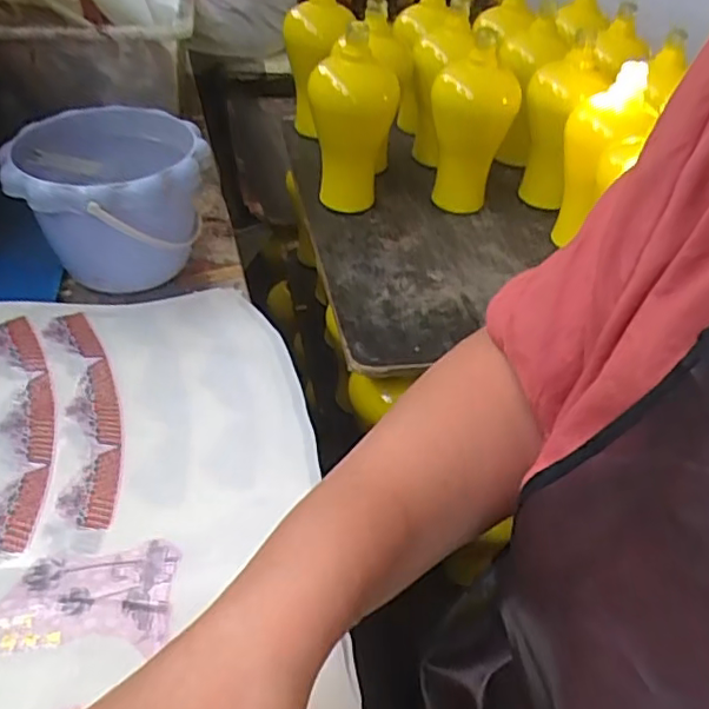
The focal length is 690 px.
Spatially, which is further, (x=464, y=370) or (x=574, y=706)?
(x=464, y=370)

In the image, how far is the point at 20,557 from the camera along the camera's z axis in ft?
1.30

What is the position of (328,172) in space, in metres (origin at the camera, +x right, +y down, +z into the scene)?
(-0.035, -0.245, 0.924)

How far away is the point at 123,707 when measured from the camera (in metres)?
0.22

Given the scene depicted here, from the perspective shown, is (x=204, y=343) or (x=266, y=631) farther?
(x=204, y=343)

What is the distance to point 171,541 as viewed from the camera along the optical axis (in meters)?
0.41

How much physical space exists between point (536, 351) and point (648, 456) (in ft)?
0.35

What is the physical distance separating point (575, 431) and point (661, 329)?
6.0 cm

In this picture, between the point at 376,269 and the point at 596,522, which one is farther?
the point at 376,269

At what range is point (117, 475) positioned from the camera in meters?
0.45

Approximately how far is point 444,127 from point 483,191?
126 millimetres

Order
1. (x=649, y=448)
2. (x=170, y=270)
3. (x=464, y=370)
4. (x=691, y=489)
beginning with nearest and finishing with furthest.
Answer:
(x=691, y=489) → (x=649, y=448) → (x=464, y=370) → (x=170, y=270)

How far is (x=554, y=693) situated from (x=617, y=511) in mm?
75

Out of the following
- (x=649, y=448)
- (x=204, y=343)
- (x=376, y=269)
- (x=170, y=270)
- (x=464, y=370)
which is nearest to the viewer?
(x=649, y=448)

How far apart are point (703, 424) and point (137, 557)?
0.32 metres

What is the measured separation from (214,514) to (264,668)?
21.2 cm

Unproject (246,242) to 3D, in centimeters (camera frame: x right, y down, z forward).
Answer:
(-19.8, -20.7, 126.6)

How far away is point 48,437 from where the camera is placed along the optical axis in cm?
46.9

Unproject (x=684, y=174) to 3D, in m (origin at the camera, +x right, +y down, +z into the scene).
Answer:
(0.113, -0.062, 0.233)

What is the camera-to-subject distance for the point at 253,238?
1237 millimetres

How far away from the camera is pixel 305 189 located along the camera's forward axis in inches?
34.92

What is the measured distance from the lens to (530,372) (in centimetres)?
32.7

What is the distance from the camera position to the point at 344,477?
291 millimetres
